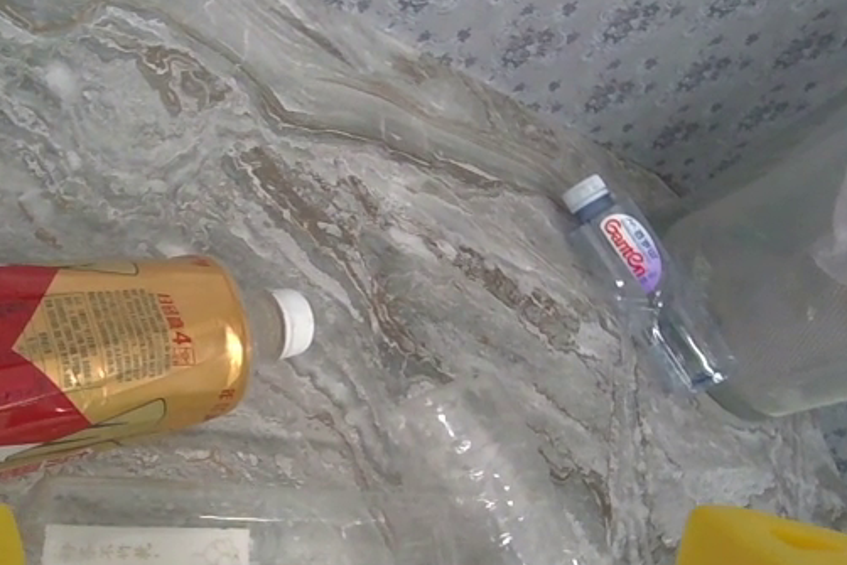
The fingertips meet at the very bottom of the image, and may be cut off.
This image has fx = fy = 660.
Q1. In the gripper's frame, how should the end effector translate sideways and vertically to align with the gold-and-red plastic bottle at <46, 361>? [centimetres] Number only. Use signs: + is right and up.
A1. [-8.8, -2.9]

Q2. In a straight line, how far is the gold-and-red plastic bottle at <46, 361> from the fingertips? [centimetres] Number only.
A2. 13.2

